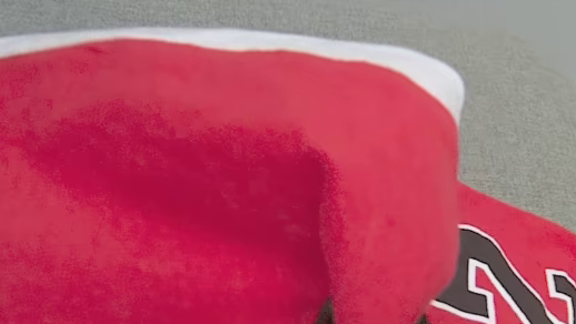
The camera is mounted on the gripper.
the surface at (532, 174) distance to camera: 28.4 cm
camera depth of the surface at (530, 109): 31.9 cm
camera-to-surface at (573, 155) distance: 29.8 cm
